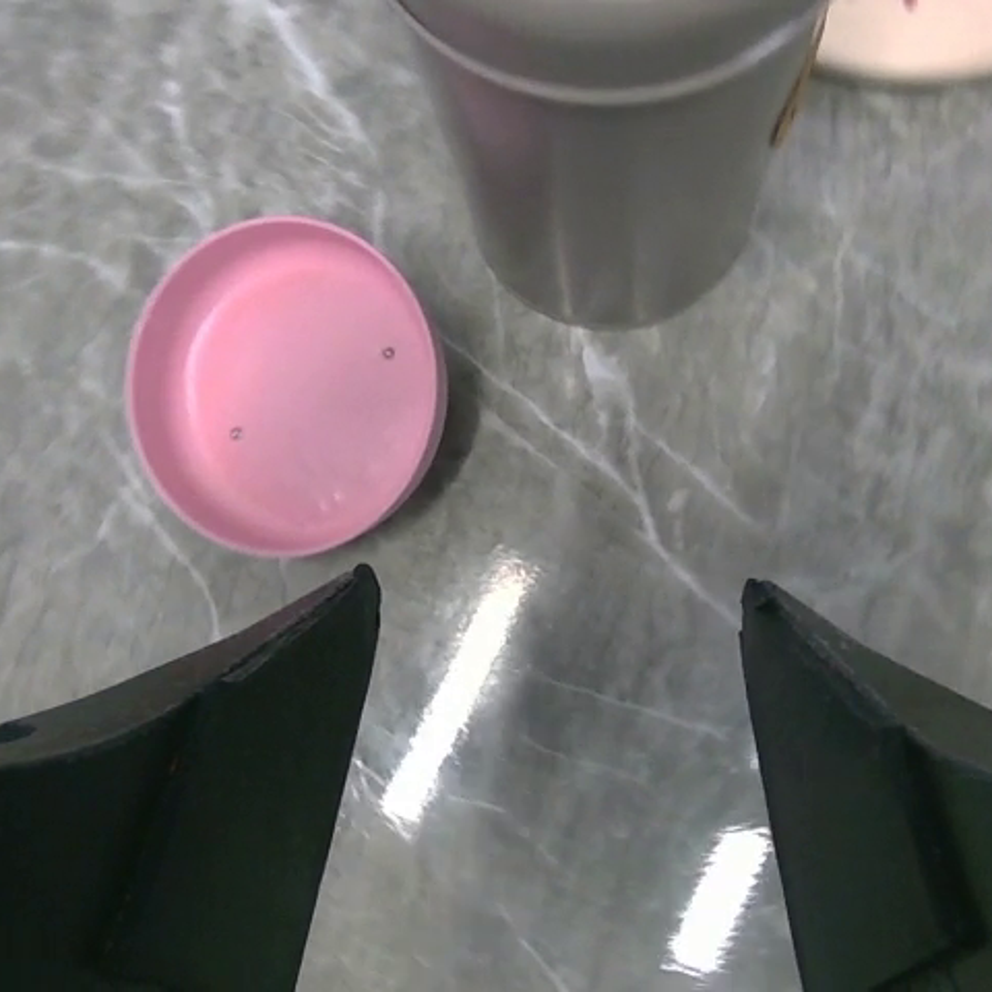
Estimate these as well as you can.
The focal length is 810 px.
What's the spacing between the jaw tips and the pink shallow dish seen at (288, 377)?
18.4 cm
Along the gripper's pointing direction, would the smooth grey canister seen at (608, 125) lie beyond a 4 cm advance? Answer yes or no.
Yes
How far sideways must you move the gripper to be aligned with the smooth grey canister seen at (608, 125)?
0.9 cm to the right
